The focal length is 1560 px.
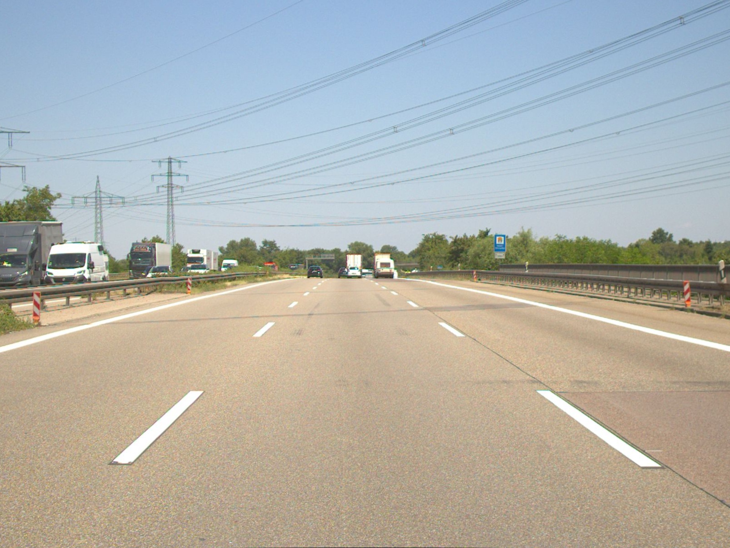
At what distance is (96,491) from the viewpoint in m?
10.2

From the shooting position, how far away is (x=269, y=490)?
10287 millimetres

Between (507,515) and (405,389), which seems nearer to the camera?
(507,515)

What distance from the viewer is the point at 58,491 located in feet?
33.4

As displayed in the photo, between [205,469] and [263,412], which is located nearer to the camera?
[205,469]

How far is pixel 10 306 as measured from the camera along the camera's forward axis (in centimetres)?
3184

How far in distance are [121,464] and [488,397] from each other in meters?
6.27

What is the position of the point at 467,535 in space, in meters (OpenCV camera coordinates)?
(0.57, 1.44, 8.66)

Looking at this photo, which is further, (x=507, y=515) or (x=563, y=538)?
(x=507, y=515)

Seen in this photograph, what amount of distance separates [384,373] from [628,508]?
10.5 meters

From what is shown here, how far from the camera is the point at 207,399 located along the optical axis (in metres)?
16.9

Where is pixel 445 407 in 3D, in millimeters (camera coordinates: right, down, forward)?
(816, 1339, 15811)

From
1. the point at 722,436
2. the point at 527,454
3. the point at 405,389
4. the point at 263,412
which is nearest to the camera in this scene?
the point at 527,454

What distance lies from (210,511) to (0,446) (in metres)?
3.63

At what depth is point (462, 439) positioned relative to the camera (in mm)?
13093

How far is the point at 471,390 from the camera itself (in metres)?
17.8

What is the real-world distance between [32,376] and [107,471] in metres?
9.19

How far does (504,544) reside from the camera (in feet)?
27.4

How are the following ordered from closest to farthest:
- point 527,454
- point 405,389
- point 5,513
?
point 5,513, point 527,454, point 405,389

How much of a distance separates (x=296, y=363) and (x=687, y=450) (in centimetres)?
1021

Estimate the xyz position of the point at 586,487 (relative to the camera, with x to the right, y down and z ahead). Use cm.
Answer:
(148, 142, 1045)

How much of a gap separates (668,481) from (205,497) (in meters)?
3.20

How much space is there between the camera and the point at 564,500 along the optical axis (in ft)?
32.5
